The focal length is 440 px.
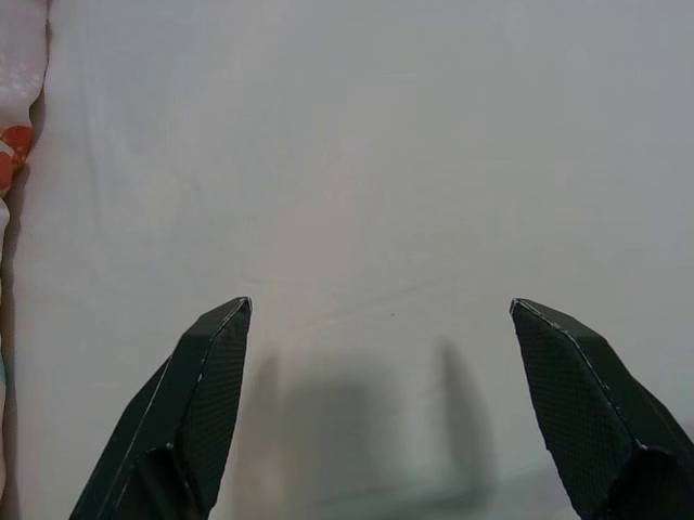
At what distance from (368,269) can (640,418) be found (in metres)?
0.13

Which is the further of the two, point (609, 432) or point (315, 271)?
point (315, 271)

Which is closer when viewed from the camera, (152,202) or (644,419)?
(644,419)

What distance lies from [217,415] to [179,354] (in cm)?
1.4

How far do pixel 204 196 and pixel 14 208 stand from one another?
109 millimetres

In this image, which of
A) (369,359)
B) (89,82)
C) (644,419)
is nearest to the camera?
(644,419)

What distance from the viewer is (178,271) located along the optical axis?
20.5 centimetres

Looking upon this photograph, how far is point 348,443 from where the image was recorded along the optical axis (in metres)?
0.17

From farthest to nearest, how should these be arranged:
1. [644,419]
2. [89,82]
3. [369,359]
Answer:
1. [89,82]
2. [369,359]
3. [644,419]

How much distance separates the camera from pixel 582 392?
7.7cm

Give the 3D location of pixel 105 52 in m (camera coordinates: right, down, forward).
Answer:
(-0.150, -0.126, 0.272)

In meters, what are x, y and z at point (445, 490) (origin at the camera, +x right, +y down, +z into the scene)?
(0.036, 0.086, 0.161)

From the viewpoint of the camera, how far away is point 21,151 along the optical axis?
241 millimetres

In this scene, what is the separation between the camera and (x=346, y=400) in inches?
6.91

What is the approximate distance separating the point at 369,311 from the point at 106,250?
13.2 cm

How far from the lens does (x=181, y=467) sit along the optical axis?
68 mm

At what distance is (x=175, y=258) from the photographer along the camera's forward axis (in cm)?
20.9

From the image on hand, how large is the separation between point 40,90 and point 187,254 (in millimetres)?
154

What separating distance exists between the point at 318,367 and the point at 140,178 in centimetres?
14.3

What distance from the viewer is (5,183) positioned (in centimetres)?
22.6

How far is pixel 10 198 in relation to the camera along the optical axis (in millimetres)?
242

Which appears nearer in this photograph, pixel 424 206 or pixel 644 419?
pixel 644 419

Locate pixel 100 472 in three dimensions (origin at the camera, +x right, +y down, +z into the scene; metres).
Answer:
(-0.035, 0.031, 0.062)
